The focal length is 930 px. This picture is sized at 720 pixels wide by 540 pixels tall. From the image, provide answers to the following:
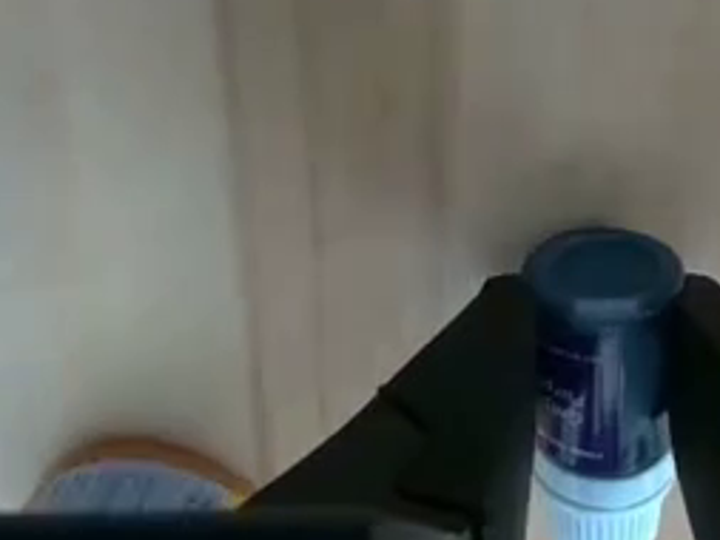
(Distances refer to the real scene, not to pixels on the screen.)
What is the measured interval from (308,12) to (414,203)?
0.025 m

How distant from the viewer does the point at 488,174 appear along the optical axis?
10.5 centimetres

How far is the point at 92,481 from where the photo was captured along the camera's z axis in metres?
0.128

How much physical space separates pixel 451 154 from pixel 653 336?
3.0 cm

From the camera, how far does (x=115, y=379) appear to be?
0.422ft

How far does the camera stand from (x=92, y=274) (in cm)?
12.0

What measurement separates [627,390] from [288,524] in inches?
2.65

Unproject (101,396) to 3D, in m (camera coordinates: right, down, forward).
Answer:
(-0.033, 0.016, 0.130)

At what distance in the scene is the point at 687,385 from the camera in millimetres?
91

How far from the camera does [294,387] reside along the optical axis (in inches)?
4.95

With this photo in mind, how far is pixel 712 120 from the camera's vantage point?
98 millimetres

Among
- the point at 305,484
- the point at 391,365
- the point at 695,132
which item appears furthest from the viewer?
the point at 391,365

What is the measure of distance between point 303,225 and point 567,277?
0.033 metres

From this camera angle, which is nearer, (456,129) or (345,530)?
(345,530)

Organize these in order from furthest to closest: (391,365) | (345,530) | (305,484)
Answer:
(391,365) → (305,484) → (345,530)

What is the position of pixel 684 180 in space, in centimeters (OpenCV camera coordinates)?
(3.7, -1.0, 10.2)

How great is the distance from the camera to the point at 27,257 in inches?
4.72

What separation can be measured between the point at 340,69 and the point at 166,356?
0.046 m

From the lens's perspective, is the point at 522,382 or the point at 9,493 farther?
the point at 9,493

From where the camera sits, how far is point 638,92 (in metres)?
0.097

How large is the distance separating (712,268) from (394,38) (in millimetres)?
47

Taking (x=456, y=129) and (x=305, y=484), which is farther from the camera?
(x=456, y=129)

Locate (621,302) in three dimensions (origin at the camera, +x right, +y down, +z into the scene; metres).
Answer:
(0.027, 0.003, 0.094)
